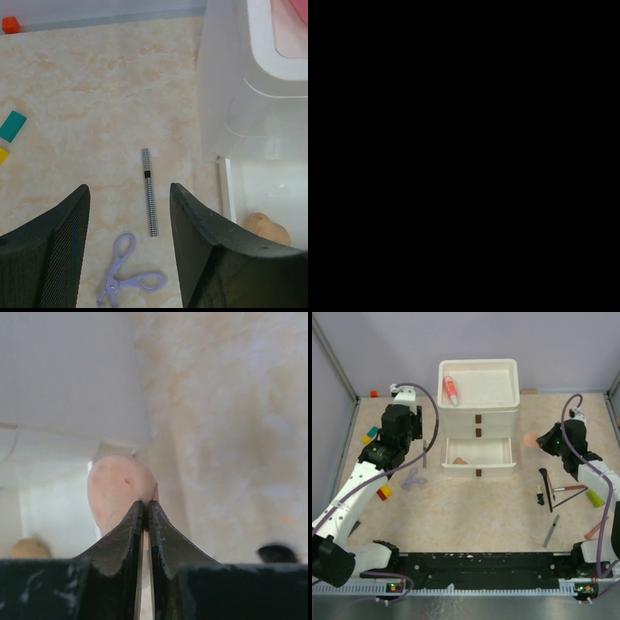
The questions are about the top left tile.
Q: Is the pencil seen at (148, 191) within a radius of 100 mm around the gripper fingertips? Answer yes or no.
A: no
